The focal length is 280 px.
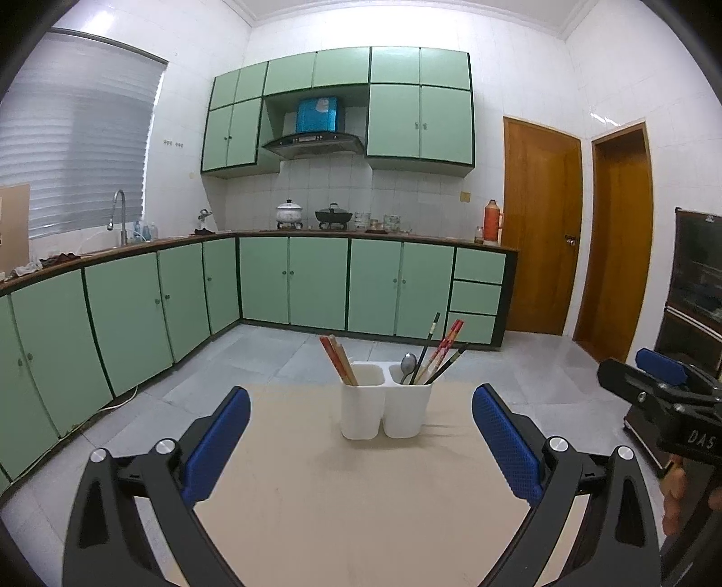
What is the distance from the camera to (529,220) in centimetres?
208.2

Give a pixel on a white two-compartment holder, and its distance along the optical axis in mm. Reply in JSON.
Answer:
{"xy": [384, 409], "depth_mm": 437}

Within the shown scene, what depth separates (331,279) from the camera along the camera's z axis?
2.013 metres

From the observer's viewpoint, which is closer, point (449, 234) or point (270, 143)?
point (270, 143)

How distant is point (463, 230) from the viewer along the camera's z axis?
7.336 feet

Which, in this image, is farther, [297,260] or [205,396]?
[297,260]

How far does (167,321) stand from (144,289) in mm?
267

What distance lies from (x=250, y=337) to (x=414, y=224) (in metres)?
1.644

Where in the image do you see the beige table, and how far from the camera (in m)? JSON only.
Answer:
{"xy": [361, 506], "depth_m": 0.313}

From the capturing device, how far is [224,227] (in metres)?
2.585

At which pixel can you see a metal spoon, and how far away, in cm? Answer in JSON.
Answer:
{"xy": [407, 365], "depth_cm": 47.8}

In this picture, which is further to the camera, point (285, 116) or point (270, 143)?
point (285, 116)

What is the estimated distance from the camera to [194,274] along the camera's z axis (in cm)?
158.2

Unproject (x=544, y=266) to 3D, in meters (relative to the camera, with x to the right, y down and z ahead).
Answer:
(1.727, -0.388, 2.170)

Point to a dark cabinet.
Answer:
(695, 316)

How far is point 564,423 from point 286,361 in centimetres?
172.0

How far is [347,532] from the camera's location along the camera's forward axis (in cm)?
26.8

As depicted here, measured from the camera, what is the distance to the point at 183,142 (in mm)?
1713

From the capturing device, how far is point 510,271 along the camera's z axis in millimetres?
1747

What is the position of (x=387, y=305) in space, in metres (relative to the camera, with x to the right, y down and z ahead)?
(0.194, -0.017, 1.992)

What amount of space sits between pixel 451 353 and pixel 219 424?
78.93 inches
